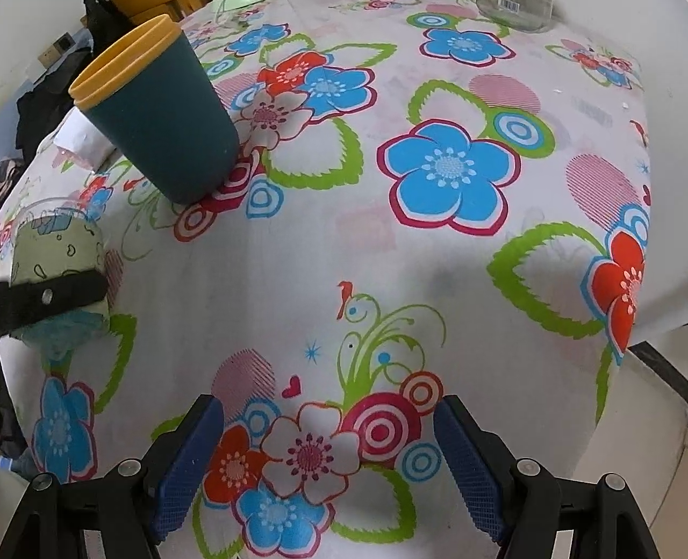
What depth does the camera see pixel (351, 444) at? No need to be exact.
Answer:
Roughly 120 millimetres.
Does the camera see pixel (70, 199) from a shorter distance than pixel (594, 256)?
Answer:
No.
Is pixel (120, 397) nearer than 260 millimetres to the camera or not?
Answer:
Yes.
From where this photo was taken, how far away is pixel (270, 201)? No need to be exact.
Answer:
Roughly 177 millimetres.
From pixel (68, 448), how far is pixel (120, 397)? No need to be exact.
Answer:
Roughly 65 millimetres.
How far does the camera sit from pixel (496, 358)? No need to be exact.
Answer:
Roughly 124 millimetres.
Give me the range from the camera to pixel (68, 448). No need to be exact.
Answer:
Roughly 134 millimetres.
